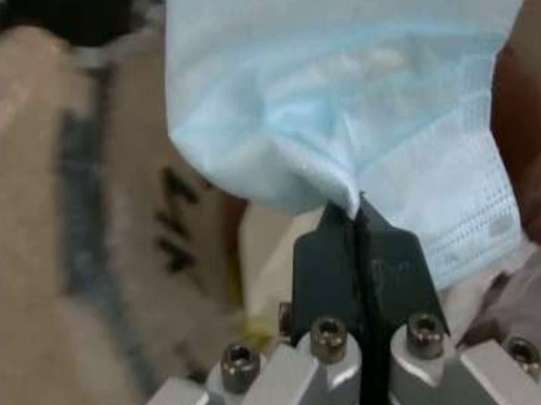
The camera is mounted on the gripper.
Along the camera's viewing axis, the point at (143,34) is 7 inches out.
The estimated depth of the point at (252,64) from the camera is 5 inches.
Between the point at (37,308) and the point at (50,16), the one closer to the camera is the point at (50,16).
